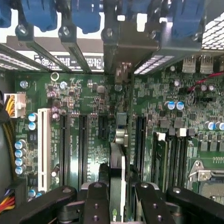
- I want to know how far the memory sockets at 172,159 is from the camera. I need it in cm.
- 20.4 centimeters.
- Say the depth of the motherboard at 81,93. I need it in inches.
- 7.7 inches.
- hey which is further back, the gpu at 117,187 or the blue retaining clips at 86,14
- The gpu.
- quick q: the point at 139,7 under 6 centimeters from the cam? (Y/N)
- N.
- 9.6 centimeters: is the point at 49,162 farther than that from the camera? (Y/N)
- Y.
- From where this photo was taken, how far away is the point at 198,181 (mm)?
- 207 millimeters.
